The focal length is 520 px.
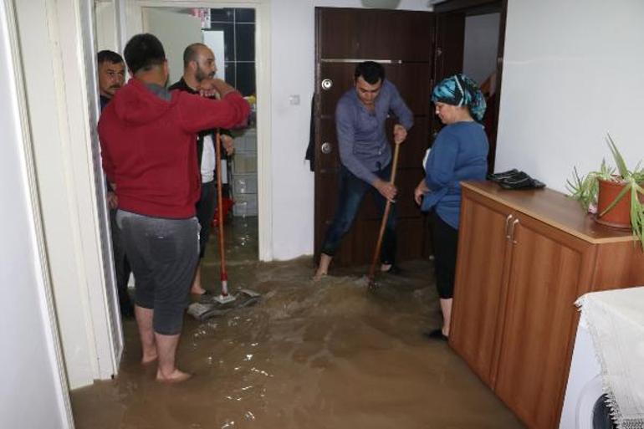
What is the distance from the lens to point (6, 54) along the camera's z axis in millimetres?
1534

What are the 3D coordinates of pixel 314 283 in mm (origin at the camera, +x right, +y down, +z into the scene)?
(-50, 481, 3633)

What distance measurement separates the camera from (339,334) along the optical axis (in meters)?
2.97

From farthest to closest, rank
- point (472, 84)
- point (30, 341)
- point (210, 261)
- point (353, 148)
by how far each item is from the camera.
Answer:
point (210, 261) > point (353, 148) > point (472, 84) > point (30, 341)

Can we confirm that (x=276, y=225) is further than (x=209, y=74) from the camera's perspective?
Yes

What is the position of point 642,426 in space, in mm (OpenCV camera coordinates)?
(874, 579, 1410)

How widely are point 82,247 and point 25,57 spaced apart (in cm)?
81

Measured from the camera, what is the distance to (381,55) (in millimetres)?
3678

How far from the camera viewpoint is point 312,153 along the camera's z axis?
3768 mm

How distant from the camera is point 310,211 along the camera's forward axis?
13.2ft

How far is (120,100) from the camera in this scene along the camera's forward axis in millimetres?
2094

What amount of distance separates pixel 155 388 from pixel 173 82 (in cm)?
268

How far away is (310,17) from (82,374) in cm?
267

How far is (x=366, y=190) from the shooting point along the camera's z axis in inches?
142

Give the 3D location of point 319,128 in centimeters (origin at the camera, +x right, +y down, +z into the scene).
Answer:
(-1, -61, 369)

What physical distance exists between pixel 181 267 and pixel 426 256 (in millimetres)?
2376

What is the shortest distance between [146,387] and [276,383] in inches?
24.1

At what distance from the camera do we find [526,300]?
82.4 inches

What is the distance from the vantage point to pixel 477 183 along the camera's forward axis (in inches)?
98.0

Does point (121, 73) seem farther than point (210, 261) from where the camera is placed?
No

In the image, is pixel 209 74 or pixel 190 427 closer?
pixel 190 427

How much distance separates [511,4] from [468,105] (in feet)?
2.46

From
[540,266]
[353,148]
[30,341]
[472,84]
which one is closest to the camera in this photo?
[30,341]
